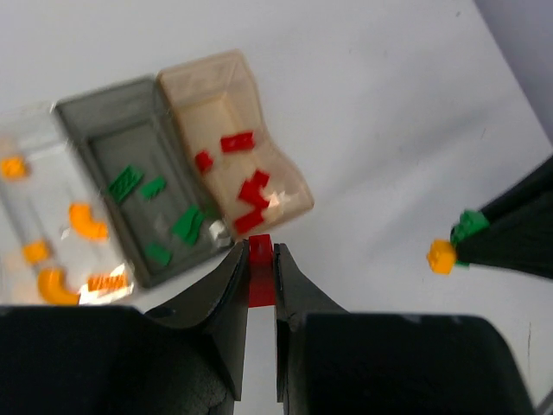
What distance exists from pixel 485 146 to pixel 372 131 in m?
0.184

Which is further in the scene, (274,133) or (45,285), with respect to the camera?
(274,133)

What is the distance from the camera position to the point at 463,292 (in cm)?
41.9

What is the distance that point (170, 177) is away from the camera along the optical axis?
13.12 inches

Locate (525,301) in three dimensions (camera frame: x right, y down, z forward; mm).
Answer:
(335, 123, 448)

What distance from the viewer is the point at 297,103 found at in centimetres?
39.4

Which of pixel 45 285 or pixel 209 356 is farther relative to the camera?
pixel 45 285

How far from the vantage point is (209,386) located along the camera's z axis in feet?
0.215

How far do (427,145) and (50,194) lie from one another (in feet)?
1.414

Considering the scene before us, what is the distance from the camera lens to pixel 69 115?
0.269 meters

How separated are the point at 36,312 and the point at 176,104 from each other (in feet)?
1.103

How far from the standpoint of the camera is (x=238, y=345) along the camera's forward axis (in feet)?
0.349

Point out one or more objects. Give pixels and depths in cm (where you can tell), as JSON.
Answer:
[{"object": "small red plastic brick", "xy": [261, 281], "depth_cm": 14.7}, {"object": "dark smoky-grey bin", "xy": [104, 99], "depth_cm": 27.4}, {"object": "amber-tan see-through bin", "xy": [203, 73]}, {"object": "clear bin", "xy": [39, 130]}]

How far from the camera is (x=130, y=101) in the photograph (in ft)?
0.969

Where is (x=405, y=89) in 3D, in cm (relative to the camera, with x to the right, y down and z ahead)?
(17.3, -16.0, 44.7)

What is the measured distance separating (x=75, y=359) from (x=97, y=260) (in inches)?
12.07

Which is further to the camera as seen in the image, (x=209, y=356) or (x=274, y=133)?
(x=274, y=133)

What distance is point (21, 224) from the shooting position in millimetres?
289
